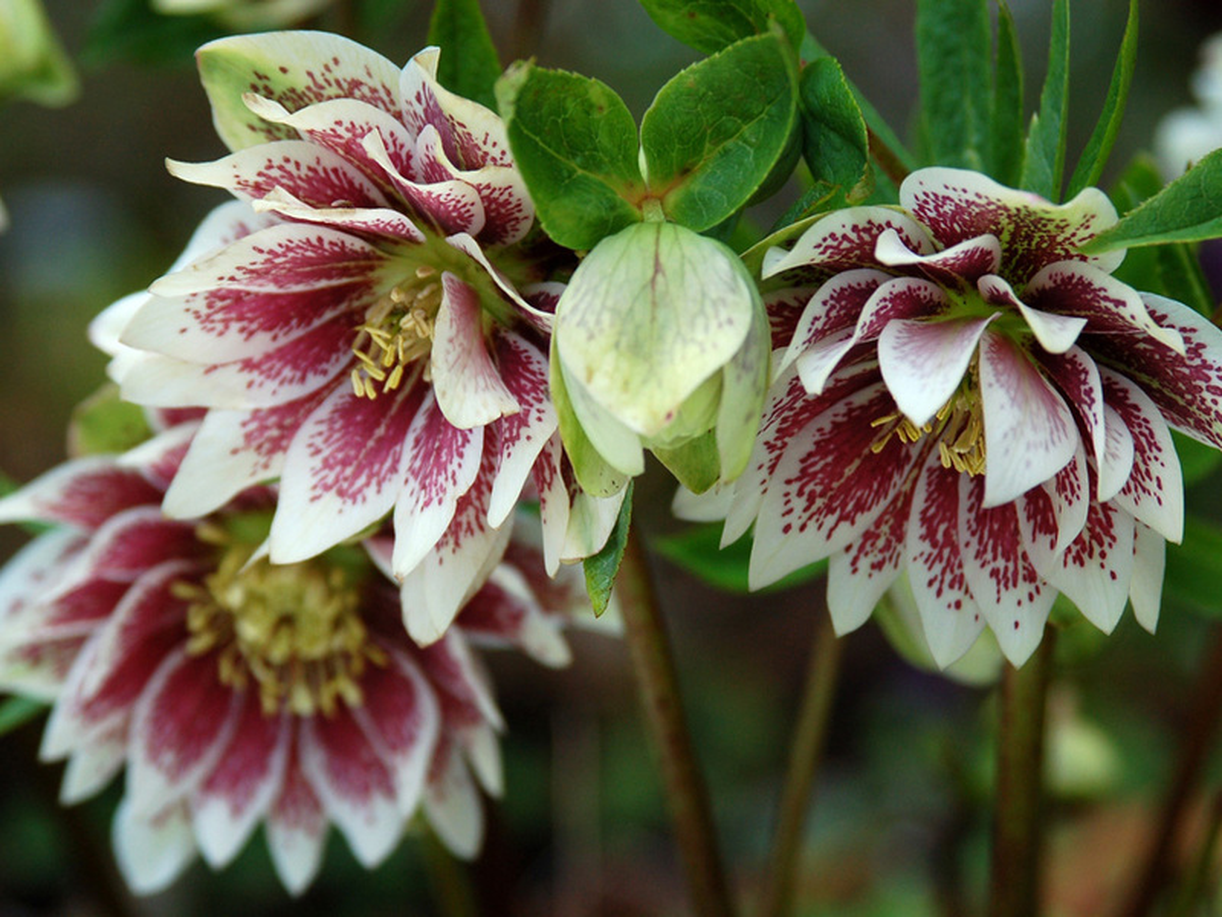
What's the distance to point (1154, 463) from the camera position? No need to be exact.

~18 cm.

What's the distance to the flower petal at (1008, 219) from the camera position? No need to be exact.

~18 cm.

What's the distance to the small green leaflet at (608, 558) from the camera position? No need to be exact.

~18 cm.

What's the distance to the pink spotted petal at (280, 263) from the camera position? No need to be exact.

~19 cm.

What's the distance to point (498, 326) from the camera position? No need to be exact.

~20 cm.

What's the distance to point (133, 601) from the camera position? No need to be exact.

~24 cm.

